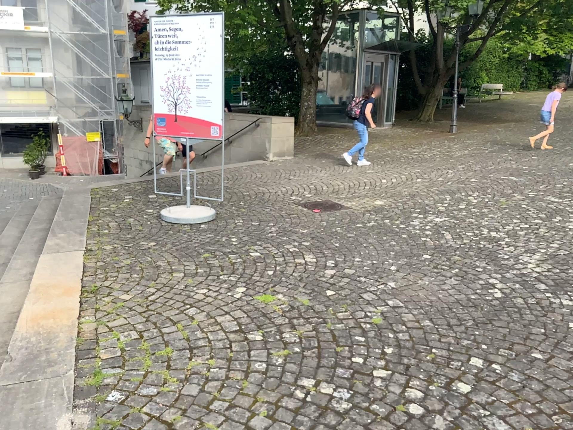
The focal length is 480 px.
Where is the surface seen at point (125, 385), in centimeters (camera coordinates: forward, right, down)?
(235, -77, 83)

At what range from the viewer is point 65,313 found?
310 cm

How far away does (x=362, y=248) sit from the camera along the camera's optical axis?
179 inches

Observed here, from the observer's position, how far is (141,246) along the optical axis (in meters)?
4.51

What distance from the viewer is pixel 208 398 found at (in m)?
2.26

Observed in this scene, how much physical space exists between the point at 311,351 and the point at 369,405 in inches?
21.2

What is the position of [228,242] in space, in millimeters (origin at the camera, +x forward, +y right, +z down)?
(4676, -523, 261)

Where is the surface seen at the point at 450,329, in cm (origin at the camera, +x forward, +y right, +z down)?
(300, 106, 72)

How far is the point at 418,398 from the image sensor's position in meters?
2.31

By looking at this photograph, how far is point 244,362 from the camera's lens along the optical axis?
8.47 feet

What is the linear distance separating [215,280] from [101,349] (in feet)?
3.84

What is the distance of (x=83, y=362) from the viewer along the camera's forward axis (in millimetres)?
2531

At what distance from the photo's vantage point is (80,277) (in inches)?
144

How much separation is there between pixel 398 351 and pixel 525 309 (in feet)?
3.82

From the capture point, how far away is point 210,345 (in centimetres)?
276

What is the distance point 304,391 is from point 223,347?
2.00ft

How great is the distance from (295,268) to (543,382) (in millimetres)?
2024

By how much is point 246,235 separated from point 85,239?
5.24 feet
